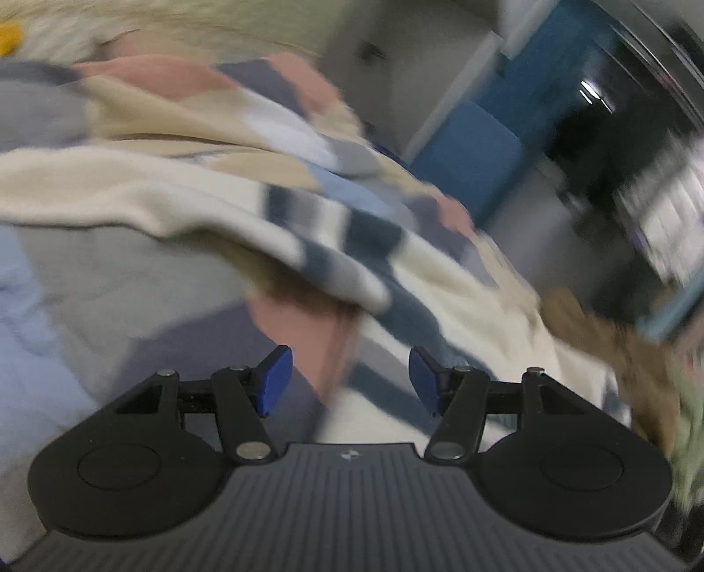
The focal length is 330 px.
> Along the viewing direction, how far away is the patchwork quilt at (176, 316)?
Options: 19 centimetres | 9 centimetres
19 centimetres
> Next, the distance between point (113, 336) and the patchwork quilt at (176, 316).
Options: 5 centimetres | 8 centimetres
5 centimetres
> what is distance of point (321, 119) to the camera
Options: 34 centimetres | 18 centimetres | 67 centimetres | 131 centimetres
67 centimetres
> Depth to point (143, 207), please.
Options: 23 centimetres | 32 centimetres
23 centimetres
> From the camera's point of view, which is nearer: point (329, 42) or point (113, 336)?
Options: point (113, 336) | point (329, 42)
point (113, 336)
